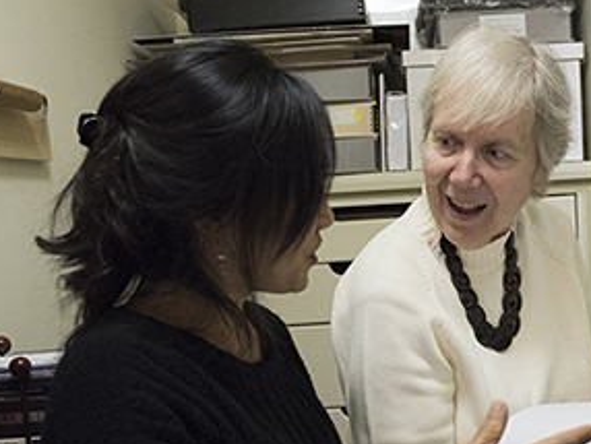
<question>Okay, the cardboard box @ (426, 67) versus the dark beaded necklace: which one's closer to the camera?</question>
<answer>dark beaded necklace</answer>
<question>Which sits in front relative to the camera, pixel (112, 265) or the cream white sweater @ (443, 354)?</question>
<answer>pixel (112, 265)</answer>
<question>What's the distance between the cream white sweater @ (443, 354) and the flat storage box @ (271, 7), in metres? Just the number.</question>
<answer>1.13</answer>
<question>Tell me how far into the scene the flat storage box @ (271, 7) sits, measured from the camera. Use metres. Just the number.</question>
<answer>2.10</answer>
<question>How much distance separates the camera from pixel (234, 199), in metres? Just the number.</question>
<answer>0.97</answer>
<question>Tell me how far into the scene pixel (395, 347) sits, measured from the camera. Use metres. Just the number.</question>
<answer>1.27</answer>
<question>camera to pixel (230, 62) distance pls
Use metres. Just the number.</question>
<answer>0.98</answer>
